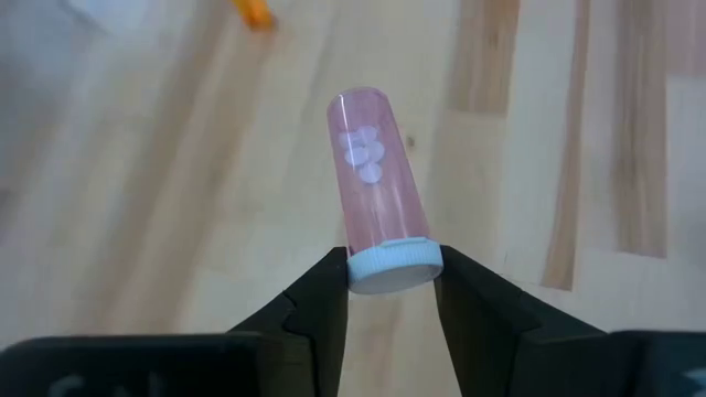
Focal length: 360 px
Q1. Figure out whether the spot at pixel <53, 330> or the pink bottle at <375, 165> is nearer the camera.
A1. pink bottle at <375, 165>

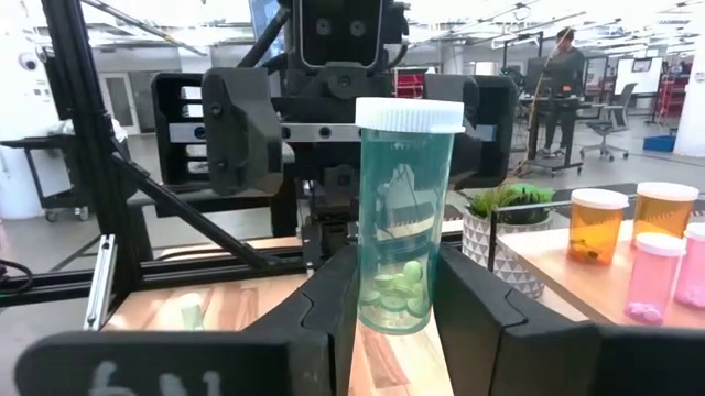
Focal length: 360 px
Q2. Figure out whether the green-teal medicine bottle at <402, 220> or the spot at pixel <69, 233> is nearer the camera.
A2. green-teal medicine bottle at <402, 220>

